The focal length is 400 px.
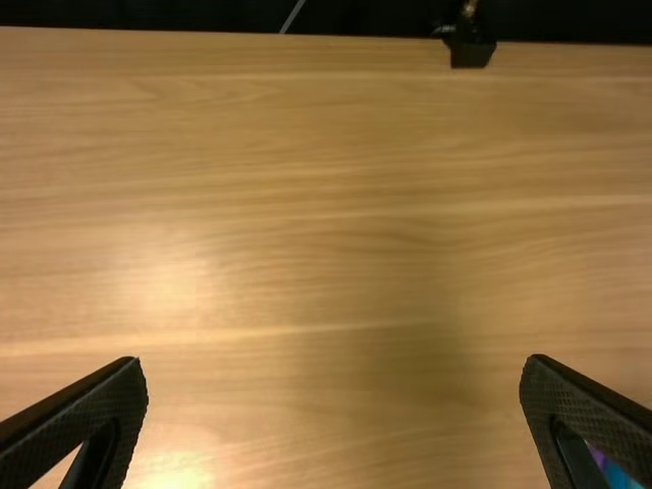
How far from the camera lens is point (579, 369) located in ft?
1.177

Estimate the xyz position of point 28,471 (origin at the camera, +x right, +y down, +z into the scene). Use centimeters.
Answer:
(-4.2, 3.2, 5.5)

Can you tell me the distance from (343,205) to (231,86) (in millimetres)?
186

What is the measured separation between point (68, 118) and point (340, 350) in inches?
13.87

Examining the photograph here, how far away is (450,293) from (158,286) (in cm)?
26.3

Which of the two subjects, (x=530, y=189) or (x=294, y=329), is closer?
(x=294, y=329)

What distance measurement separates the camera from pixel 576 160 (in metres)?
0.454

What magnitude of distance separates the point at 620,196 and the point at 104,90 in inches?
22.60

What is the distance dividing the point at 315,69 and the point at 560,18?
0.369m

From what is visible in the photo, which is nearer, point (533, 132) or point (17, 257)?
point (17, 257)

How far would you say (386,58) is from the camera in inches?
18.88

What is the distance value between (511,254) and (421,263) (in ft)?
0.317

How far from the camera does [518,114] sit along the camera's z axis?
471 mm

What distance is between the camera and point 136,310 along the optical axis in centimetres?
33.3

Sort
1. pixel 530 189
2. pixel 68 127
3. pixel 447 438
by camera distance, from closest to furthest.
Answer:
pixel 447 438
pixel 68 127
pixel 530 189

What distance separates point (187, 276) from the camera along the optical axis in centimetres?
35.0

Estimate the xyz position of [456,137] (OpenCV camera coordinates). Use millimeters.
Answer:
(143, -119, 446)

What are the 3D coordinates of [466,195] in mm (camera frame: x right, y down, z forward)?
(143, -50, 418)

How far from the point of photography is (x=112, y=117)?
15.86 inches

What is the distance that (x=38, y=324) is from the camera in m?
0.320

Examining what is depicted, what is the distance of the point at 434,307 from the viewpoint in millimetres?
365

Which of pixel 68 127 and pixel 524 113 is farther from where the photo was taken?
pixel 524 113

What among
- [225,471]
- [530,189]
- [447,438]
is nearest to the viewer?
[225,471]
